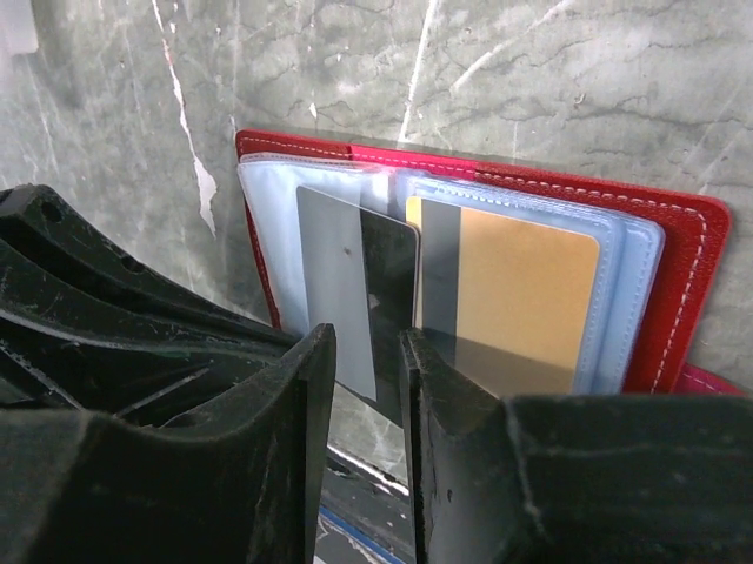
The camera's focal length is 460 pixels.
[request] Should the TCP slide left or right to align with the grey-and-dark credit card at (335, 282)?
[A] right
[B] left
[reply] [B]
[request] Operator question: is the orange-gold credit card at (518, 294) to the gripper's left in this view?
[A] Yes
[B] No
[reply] [B]
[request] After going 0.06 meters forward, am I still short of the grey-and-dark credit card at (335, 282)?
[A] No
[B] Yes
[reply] [A]
